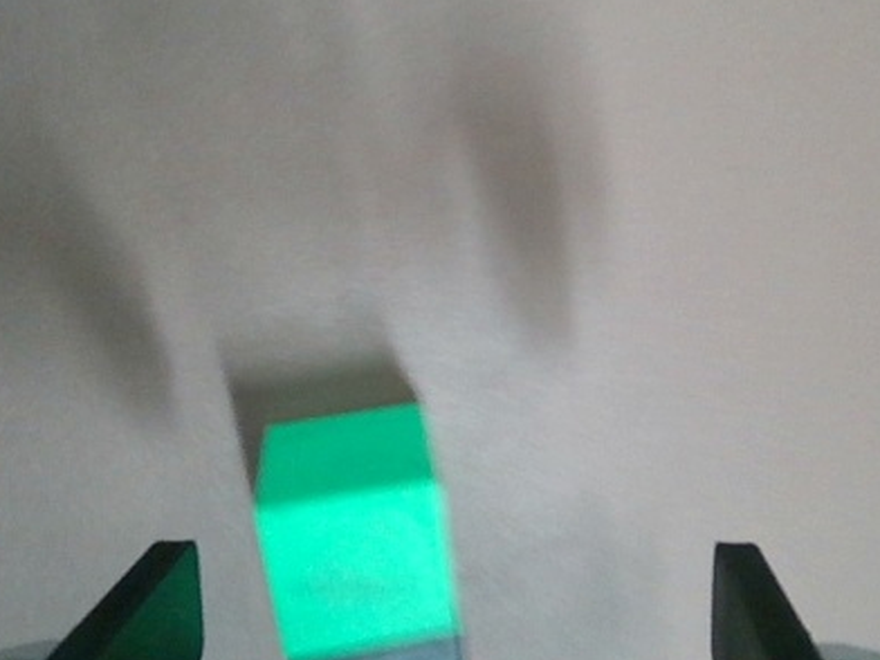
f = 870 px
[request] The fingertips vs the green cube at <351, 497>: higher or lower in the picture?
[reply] lower
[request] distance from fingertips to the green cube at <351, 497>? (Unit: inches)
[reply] 1.3 inches
